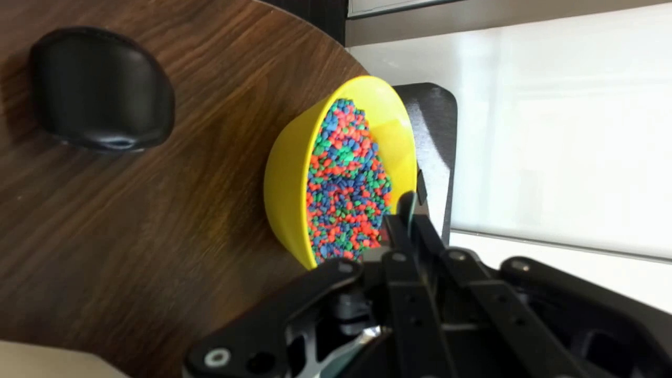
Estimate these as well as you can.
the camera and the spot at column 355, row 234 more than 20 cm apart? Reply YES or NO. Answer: YES
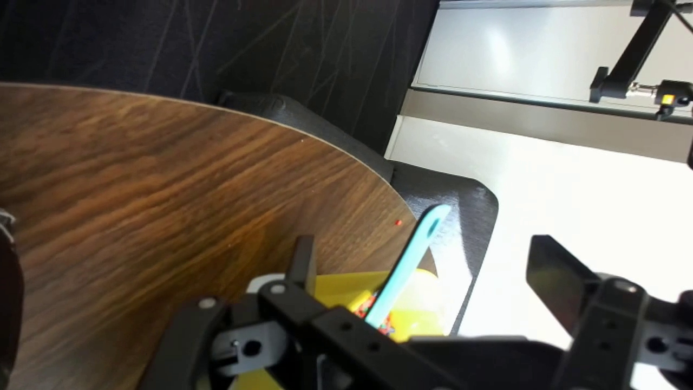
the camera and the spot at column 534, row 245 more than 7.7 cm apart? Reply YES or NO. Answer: YES
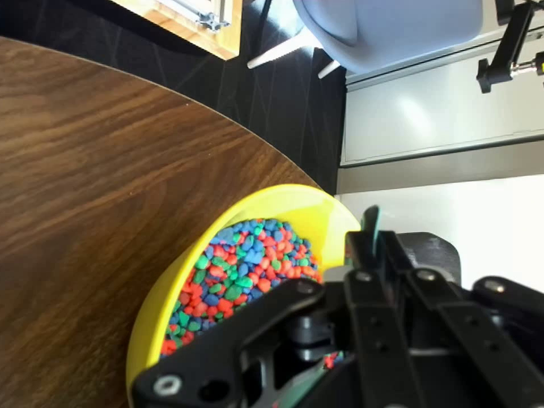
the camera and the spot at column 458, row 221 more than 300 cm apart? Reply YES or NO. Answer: NO
